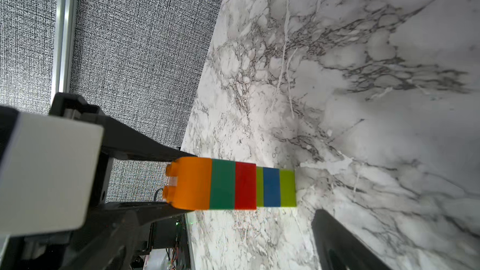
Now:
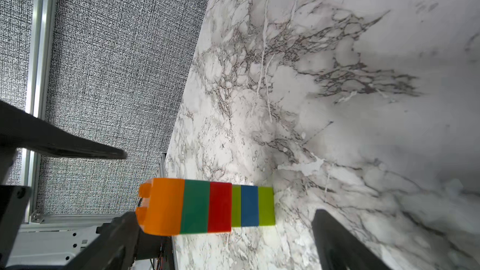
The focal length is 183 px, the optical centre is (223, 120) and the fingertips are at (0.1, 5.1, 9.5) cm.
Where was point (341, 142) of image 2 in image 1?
[373, 141]
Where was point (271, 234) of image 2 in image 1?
[293, 231]
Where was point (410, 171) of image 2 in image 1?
[456, 173]
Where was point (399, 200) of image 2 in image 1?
[441, 204]
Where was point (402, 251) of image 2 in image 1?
[443, 257]
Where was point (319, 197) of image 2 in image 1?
[347, 197]
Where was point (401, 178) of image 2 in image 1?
[444, 180]
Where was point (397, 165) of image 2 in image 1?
[440, 167]
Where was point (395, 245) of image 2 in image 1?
[435, 250]
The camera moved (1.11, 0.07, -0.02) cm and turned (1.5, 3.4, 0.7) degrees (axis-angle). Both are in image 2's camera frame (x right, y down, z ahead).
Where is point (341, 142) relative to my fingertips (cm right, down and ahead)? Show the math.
Match in image 1: (373, 141)
Lens distortion: small, but non-square pixels can throw off triangulation
Estimated depth ≈ 13.3 cm
Right of the camera = (x - centre x) * depth / focal length = (341 - 223) * 13.3 / 183 = 8.6 cm
Down from the camera = (y - centre y) * depth / focal length = (142 - 120) * 13.3 / 183 = 1.6 cm
From the fingertips = (right, down, depth) - fingertips = (8.6, 1.6, 13.3) - (0.1, 5.1, 9.5) = (8.5, -3.5, 3.8) cm
Between the fingers? no
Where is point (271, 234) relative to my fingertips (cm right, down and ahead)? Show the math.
Match in image 1: (293, 231)
Lens distortion: small
Without the rotation = (293, 231) rotated by (-1.5, -3.4, -0.7) degrees = (283, 234)
Disparity in x = 283 - 271 = 12 px
Pixels from centre = 283 - 223 = 60 px
Depth = (focal length * move right - pixels from centre * move ahead) / disparity = (183 * 1.11 - 60 * (-0.02)) / 12 = (203.13 - (-1.2)) / 12 = 204.33 / 12 = 17.0 cm
Right of the camera ≈ 4.5 cm
Down from the camera ≈ 9.9 cm
From the fingertips = (right, down, depth) - fingertips = (4.5, 9.9, 17.0) - (0.1, 5.1, 9.5) = (4.4, 4.8, 7.5) cm
Between the fingers? no
